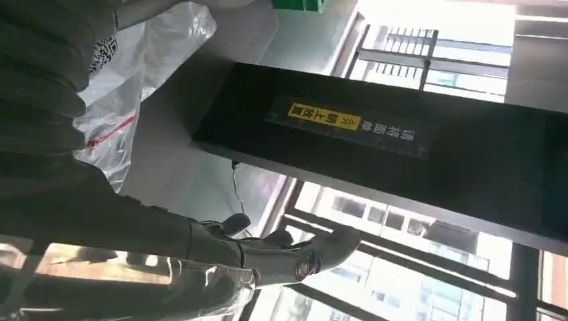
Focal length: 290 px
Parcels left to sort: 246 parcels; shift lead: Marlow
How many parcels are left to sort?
246 parcels
I'm trying to figure out if the spot at pixel <282, 44> or the spot at pixel <245, 155> is closer to the camera. Which? Return JSON.
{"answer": "spot at pixel <245, 155>"}
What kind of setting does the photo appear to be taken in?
It is indoors, beside large windows that look out on buildings.
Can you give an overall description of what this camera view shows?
A dark robotic hand or gripper reaches in from the left, near a long black panel with a label in Chinese characters. Clear plastic packaging is visible at the left, and bright windows with dark frames fill the background. The view appears turned on its side.
Work out how far the spot at pixel <425, 100> is from the camera's viewpoint. Give it in centimetres. Return JSON.
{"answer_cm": 33}
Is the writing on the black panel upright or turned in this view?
The writing is turned upside down in this view.
What is the depth value of the spot at pixel <486, 180>? Give it in centimetres. Return JSON.
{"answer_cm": 28}
Need depth of the point seen at <402, 154> from the camera. Give it in centimetres. Return JSON.
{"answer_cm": 31}
